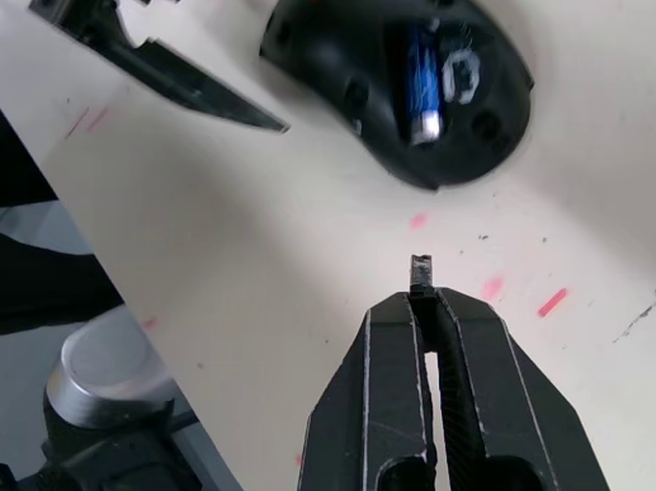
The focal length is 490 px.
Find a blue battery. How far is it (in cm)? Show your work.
Pixel: (425, 117)
Endpoints: (425, 27), (425, 142)
Apparent span = 142 − 27 = 115 px
Actual span ≈ 3.7 cm
Distance = focal length × actual span ÷ apparent span = 490 × 3.7 ÷ 115 = 15.8 cm
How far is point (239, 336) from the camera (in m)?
0.208
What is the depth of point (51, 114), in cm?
27.1
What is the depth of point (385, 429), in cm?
6.1
